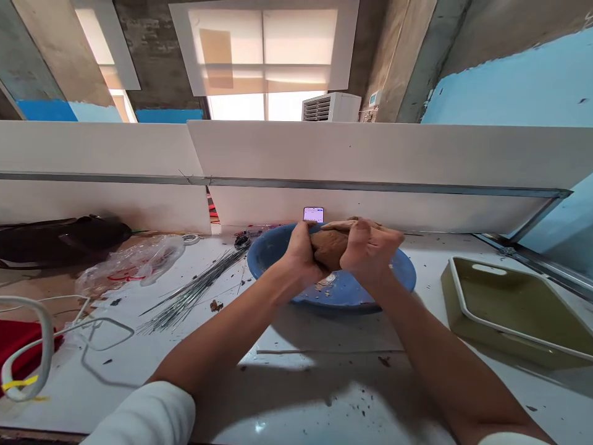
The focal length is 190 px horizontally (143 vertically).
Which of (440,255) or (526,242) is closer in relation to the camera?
(440,255)

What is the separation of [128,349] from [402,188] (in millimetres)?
926

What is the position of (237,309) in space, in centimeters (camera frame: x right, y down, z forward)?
(-8.2, 15.8, 25.6)

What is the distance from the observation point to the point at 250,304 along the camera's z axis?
25.4 centimetres

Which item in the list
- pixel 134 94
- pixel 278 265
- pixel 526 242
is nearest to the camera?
pixel 278 265

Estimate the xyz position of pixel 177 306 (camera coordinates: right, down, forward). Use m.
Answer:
(-0.287, 0.268, 0.441)

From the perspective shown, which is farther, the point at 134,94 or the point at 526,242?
the point at 134,94

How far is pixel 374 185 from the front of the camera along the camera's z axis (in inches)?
26.97

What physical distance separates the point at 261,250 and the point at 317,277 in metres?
0.238

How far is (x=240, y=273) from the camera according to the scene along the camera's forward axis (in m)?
0.564

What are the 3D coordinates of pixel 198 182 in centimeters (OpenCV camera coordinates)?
(-34.9, -18.9, 65.7)

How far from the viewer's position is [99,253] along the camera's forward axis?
0.616 metres

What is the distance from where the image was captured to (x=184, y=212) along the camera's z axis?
2.470ft

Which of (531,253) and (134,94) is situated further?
(134,94)

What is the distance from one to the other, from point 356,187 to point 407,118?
180.0 centimetres

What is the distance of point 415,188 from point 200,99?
15.087 ft

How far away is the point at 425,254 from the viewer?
72.7cm

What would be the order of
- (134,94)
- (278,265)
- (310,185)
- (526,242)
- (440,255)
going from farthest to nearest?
(134,94), (526,242), (440,255), (310,185), (278,265)

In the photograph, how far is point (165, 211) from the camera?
77.0cm

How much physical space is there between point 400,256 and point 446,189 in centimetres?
46.3

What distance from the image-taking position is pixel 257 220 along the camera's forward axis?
0.903 meters

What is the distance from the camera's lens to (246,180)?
2.140 ft

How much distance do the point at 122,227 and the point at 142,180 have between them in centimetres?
30.6
